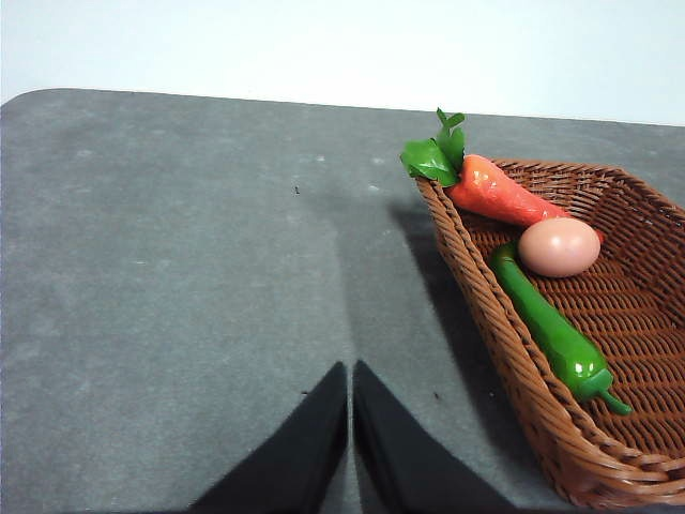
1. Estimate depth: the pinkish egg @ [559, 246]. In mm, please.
346
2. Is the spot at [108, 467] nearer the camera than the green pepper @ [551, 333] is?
yes
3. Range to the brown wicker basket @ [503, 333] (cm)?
23.3
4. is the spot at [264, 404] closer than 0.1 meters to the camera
no
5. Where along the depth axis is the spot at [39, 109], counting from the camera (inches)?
23.5
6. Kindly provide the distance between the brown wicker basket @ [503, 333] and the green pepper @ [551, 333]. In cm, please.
5.1
